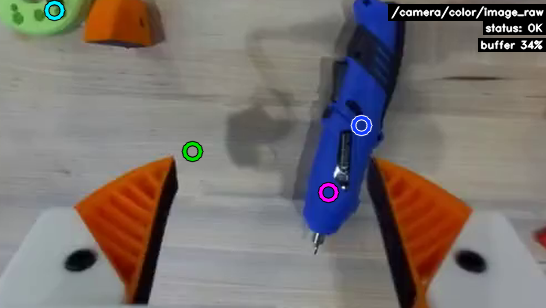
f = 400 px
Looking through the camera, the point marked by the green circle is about 0.38 m away.
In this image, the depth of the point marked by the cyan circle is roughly 0.34 m.
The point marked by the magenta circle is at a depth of 0.34 m.
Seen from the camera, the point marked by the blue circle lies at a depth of 0.33 m.
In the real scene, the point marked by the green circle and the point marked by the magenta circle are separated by 0.13 m, point to point.
